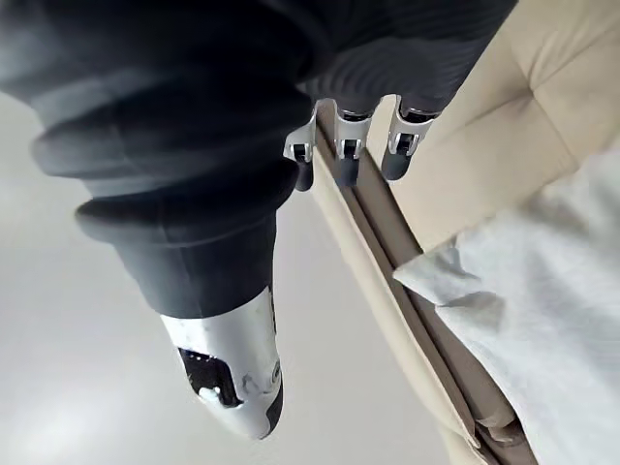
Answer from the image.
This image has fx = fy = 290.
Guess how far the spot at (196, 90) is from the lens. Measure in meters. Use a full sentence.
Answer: The range from the camera to the spot at (196, 90) is 0.047 meters.
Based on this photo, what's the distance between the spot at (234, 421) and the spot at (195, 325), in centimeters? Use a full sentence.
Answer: A string stretched from the spot at (234, 421) to the spot at (195, 325) would measure 3.2 centimeters.
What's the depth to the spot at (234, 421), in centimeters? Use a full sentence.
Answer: The spot at (234, 421) appears at a camera distance of 7.7 centimeters.
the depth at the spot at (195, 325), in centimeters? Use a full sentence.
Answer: Seen from the camera, the spot at (195, 325) lies at a depth of 6.4 centimeters.
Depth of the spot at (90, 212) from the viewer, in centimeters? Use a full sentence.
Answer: In this image, the depth of the spot at (90, 212) is roughly 5.7 centimeters.
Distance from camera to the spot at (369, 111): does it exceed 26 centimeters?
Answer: No
